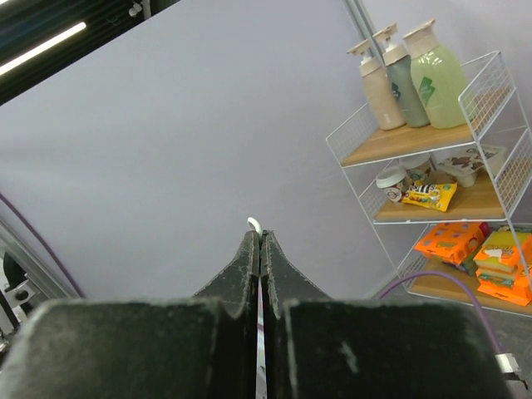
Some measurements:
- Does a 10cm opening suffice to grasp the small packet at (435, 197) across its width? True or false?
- true
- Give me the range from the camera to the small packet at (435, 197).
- The depth is 26.6in.
